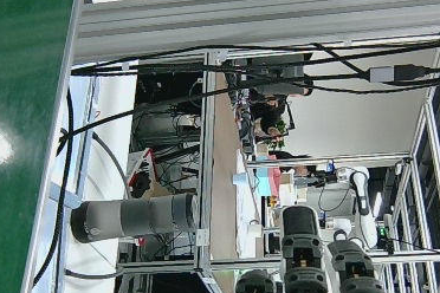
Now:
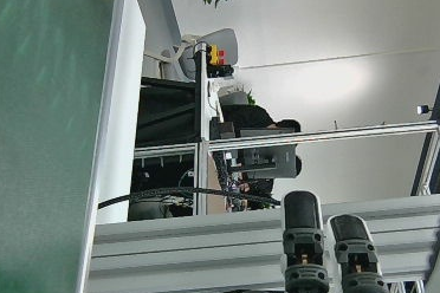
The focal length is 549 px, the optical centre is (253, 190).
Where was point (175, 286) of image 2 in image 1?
[155, 43]
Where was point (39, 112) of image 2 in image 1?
out of view
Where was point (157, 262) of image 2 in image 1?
[142, 26]
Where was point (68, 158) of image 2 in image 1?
out of view
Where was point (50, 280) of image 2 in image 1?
out of view
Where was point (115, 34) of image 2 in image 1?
out of view
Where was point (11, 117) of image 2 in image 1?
out of view
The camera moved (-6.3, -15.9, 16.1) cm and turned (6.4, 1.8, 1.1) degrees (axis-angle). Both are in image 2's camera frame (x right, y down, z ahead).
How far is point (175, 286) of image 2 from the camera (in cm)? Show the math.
In image 1: (155, 43)
Lens distortion: small
With the camera's turn undone = (155, 43) rotated by (-6.4, -1.8, -1.1) degrees = (137, 108)
Shift in y = 108 − 286 = -178 px
Pixels from centre = 108 − 190 = -82 px
Depth = (focal length × move down − pixels from centre × move ahead) ÷ shift = (549 × (-15.9) − (-82) × 16.1) ÷ (-178) = (-8729.1 − (-1320.2)) ÷ (-178) = -7408.9 ÷ (-178) = 41.6 cm
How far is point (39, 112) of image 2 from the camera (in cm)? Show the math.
In image 1: out of view, so can't triangulate
Depth by eye ≈ 24.1 cm
